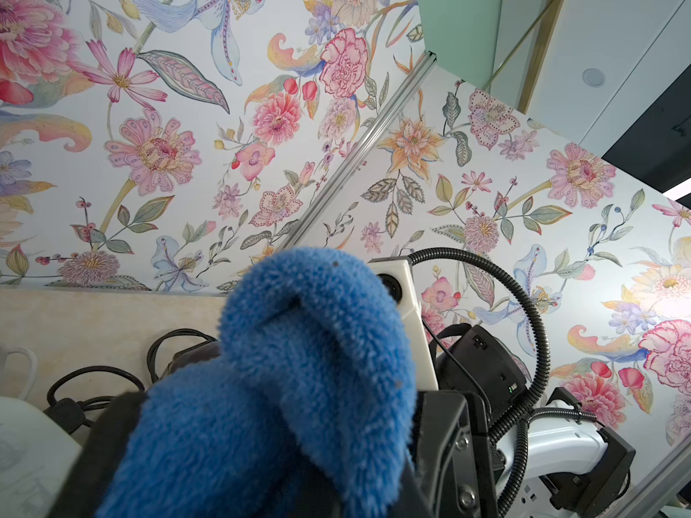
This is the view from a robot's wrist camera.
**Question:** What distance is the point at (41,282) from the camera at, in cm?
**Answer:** 54.4 centimetres.

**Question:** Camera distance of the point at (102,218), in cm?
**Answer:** 54.6 centimetres.

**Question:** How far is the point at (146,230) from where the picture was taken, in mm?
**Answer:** 623 millimetres.

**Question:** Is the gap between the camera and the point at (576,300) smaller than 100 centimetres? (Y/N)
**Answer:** Y.

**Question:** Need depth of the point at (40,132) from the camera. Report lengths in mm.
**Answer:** 418 millimetres.

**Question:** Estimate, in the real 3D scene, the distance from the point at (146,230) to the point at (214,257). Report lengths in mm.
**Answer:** 203 millimetres.

